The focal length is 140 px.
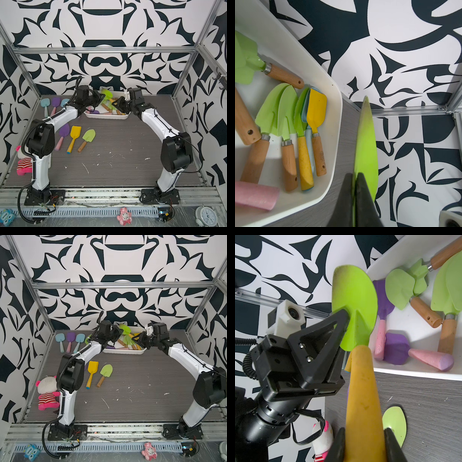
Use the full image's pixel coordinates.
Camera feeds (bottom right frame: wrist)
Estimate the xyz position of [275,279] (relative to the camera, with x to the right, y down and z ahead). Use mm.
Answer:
(-255, -228, 554)

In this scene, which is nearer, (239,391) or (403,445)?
(403,445)

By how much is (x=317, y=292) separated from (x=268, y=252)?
211 millimetres

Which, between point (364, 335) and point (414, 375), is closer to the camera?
point (364, 335)

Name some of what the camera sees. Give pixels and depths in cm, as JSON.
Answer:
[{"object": "green shovel", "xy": [357, 292], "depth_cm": 15.1}]

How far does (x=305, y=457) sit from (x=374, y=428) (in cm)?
80.1

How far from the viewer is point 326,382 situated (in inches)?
6.31

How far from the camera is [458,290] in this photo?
0.21 metres

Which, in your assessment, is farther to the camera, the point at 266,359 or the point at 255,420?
the point at 255,420

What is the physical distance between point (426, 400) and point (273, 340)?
28.5 cm

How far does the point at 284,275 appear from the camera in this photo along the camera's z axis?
0.53 metres

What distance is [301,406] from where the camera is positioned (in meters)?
0.17

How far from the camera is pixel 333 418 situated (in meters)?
0.62

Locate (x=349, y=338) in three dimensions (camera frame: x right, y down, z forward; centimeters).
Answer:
(0.2, -0.9, 15.2)

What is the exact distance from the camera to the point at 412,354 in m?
0.27

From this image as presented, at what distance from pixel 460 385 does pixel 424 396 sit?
7.3cm

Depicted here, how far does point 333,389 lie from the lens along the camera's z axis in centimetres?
17.3

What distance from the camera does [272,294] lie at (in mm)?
650
